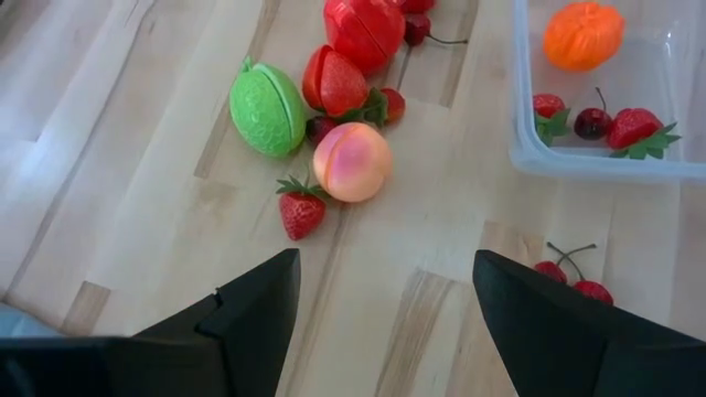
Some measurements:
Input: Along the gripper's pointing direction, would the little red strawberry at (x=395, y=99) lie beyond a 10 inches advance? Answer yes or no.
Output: no
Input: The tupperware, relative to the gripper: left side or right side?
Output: right
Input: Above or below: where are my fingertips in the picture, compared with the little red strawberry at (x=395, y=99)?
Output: below
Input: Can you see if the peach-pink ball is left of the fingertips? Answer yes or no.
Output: yes
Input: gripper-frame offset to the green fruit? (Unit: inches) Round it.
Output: 3 inches to the left, then 1 inch up, then 6 inches forward
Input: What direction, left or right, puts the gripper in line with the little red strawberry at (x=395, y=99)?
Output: right
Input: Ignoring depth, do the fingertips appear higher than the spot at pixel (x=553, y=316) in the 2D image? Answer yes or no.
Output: yes
